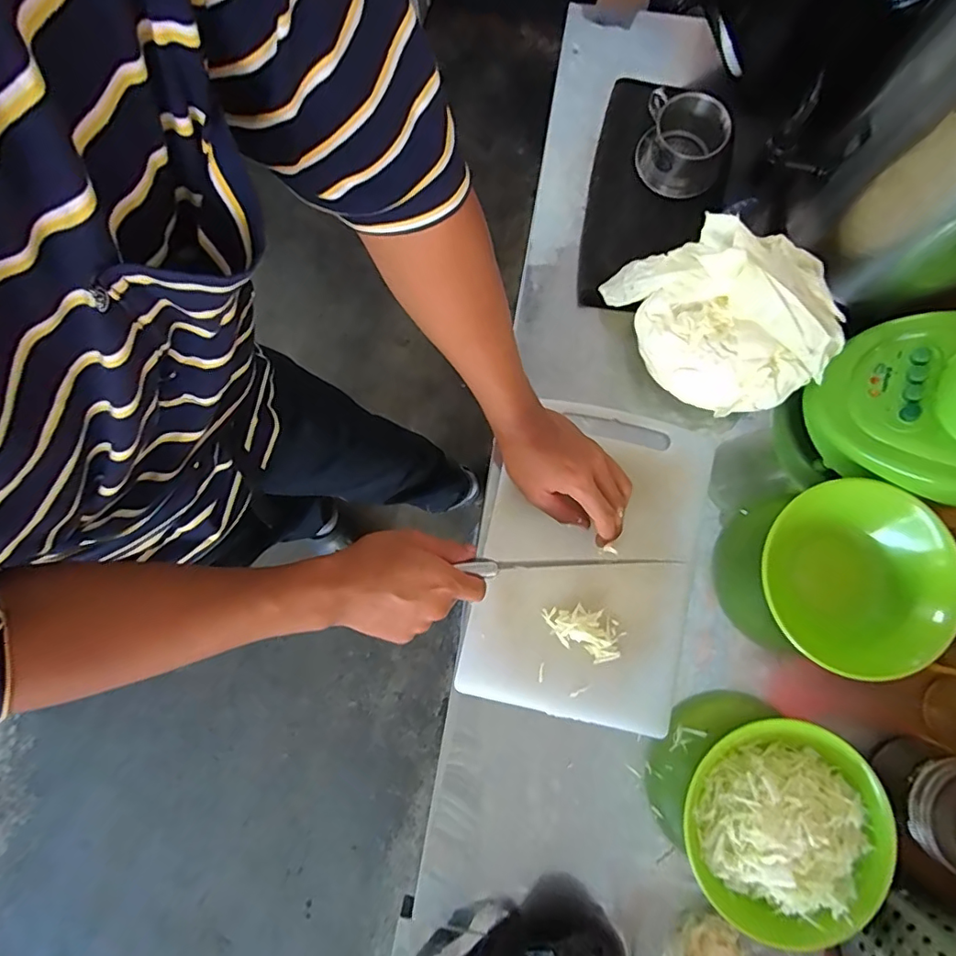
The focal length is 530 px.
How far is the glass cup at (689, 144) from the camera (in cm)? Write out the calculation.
Opposite edges: (683, 91), (683, 200)
Real size ≈ 11.6 cm
Apparent size = 200 - 91 = 109 px
Distance from the camera = focal length * real size / apparent size = 530 * 11.6 / 109 = 56.4 cm
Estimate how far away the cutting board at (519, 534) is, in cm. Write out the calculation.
Opposite edges: (611, 409), (559, 717)
Real size ≈ 31.0 cm
Apparent size = sqrt((611 - 559)^2 + (717 - 409)^2) = 312 px
Distance from the camera = focal length * real size / apparent size = 530 * 31.0 / 312 = 52.7 cm
